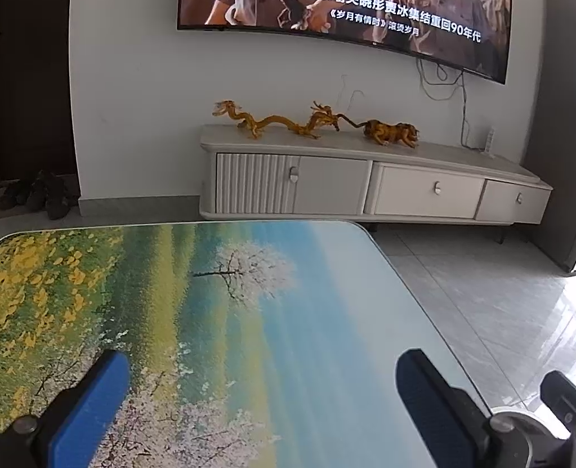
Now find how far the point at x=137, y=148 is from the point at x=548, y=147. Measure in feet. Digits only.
7
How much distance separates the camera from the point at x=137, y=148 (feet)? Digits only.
4
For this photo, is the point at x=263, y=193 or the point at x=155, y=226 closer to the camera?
point at x=155, y=226
